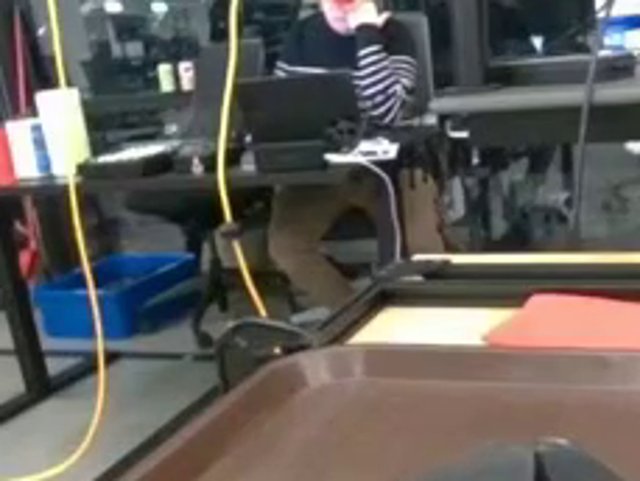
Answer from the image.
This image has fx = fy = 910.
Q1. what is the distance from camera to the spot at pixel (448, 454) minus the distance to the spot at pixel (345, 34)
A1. approximately -1.90 m

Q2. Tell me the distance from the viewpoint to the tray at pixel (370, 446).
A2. approximately 0.54 m

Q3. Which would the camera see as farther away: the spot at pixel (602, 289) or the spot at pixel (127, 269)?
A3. the spot at pixel (127, 269)

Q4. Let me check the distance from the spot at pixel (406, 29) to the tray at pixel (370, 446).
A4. approximately 2.02 m

